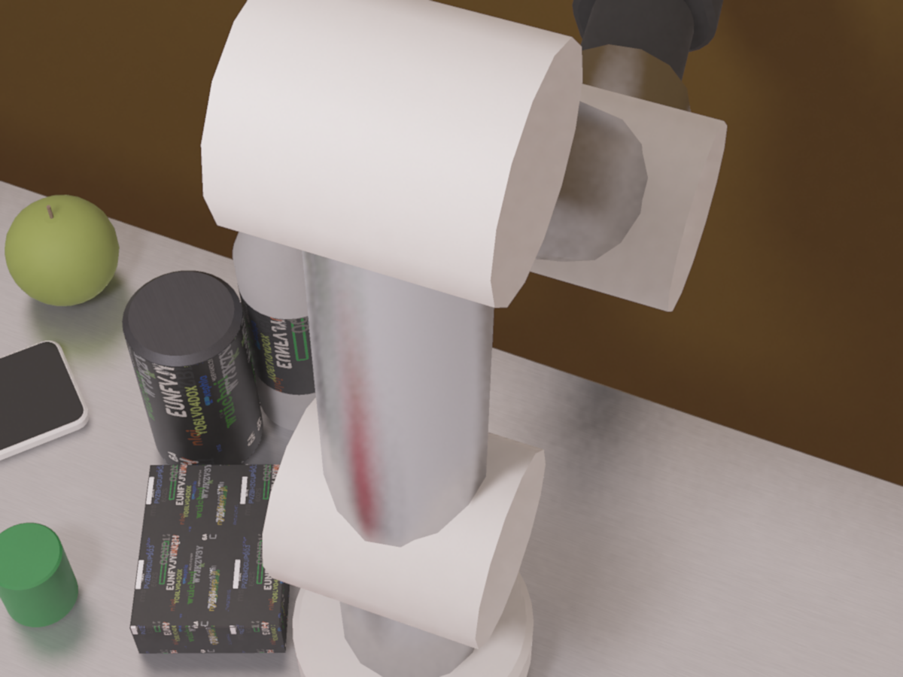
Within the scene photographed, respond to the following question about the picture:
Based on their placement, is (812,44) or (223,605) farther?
(812,44)

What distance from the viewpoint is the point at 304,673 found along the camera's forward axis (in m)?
0.867

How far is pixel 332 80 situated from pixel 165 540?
0.433 meters

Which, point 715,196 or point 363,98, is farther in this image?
point 715,196

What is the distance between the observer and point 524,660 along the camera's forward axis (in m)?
0.870

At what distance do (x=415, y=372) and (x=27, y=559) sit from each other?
1.137 ft

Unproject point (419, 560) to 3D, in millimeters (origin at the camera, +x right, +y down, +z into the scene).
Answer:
(-15, 101, 741)

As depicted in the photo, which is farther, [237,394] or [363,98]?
[237,394]

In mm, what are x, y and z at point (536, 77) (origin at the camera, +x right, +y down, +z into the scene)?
(28, -87, 540)

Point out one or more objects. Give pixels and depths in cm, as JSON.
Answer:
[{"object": "cylinder", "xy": [35, 575], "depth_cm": 88.3}]

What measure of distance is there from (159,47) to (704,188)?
2.578ft

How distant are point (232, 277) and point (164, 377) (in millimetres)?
186

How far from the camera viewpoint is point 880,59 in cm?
114.6

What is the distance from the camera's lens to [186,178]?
5.274 ft

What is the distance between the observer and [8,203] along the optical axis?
110.3cm

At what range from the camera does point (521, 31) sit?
1.844ft

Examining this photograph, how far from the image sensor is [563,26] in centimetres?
124.5

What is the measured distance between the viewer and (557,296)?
4.962 ft
